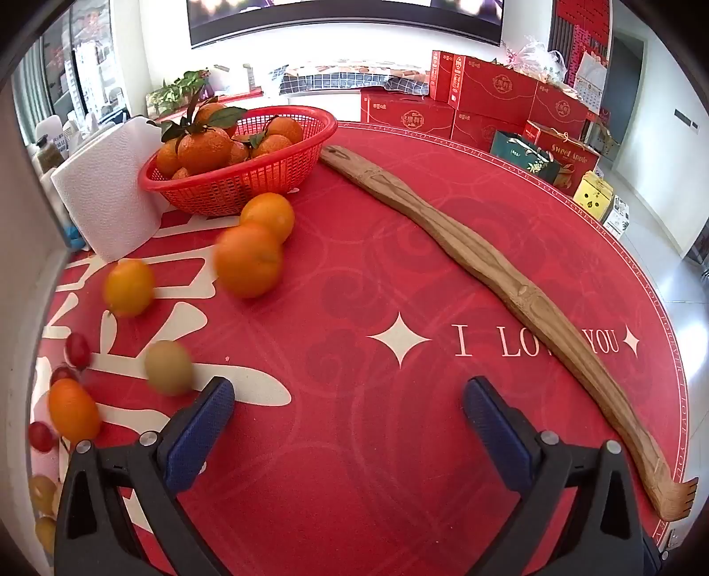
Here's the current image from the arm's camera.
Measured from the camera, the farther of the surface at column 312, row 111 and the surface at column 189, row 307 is the surface at column 312, row 111.
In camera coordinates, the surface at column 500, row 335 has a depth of 130 millimetres.
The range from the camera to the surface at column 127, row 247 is 167 millimetres.
